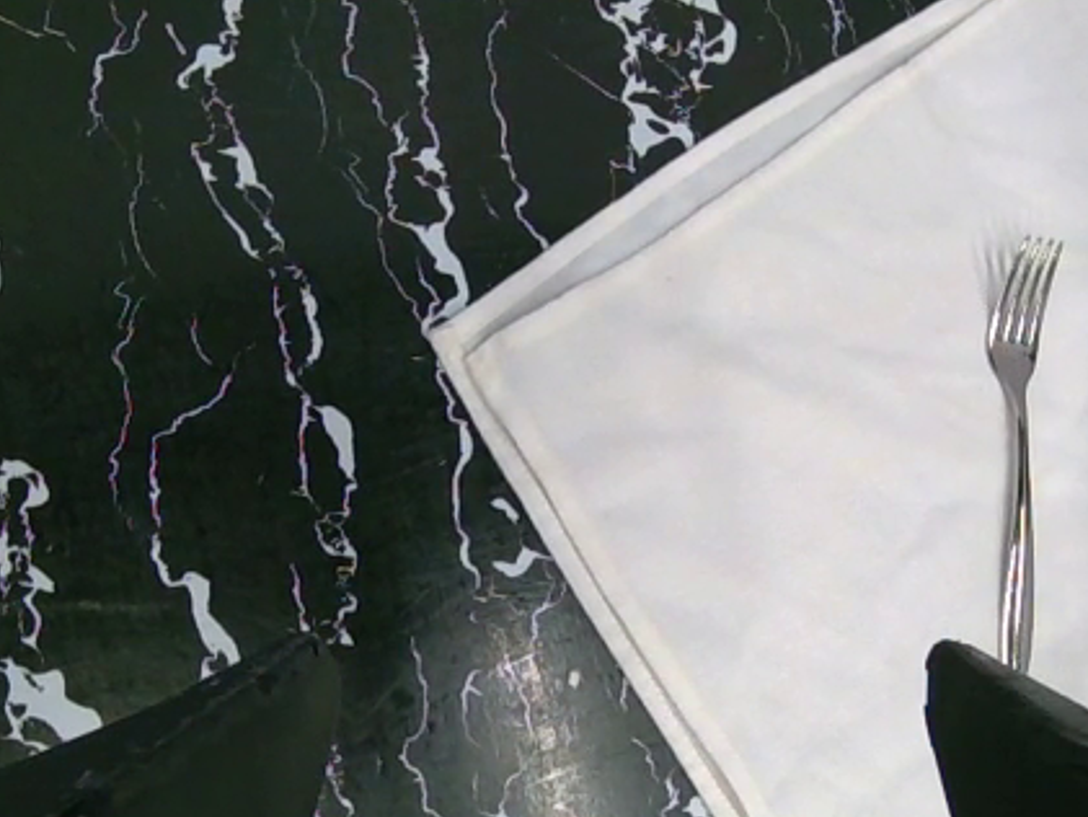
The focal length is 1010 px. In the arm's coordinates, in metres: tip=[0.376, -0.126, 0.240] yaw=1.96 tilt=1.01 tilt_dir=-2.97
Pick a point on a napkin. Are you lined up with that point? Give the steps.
Napkin: pixel (735, 402)
Spot straight below the gripper: (434, 644)
Offset right in the image ≈ 0.115 m
Offset up in the image ≈ 0.098 m
Image right, in the arm's axes = (cos(yaw), sin(yaw)) = (cos(1.96), sin(1.96)) = (-0.379, 0.925)
Image up, in the arm's axes = (-sin(yaw), cos(yaw)) = (-0.925, -0.379)
Move = offset right × image right + offset up × image up = 0.115 × (-0.379, 0.925) + 0.098 × (-0.925, -0.379) = (-0.134, 0.069) m
Goal = tip + move = (0.376, -0.126) + (-0.134, 0.069) = (0.242, -0.057) m
Distance to move = √((-0.134)² + 0.069²) = 0.151 m
Lined up (within 0.02 m)? 0.151 ≥ 0.02, so no
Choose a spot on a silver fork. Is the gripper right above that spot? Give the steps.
Silver fork: pixel (1016, 319)
Spot straight below the gripper: (434, 644)
Offset right in the image ≈ 0.251 m
Offset up in the image ≈ 0.148 m
Image right, in the arm's axes = (cos(yaw), sin(yaw)) = (cos(1.96), sin(1.96)) = (-0.379, 0.925)
Image up, in the arm's axes = (-sin(yaw), cos(yaw)) = (-0.925, -0.379)
Move = offset right × image right + offset up × image up = 0.251 × (-0.379, 0.925) + 0.148 × (-0.925, -0.379) = (-0.232, 0.176) m
Goal = tip + move = (0.376, -0.126) + (-0.232, 0.176) = (0.144, 0.050) m
Distance to move = √((-0.232)² + 0.176²) = 0.291 m
Lined up (within 0.02 m)? 0.291 ≥ 0.02, so no
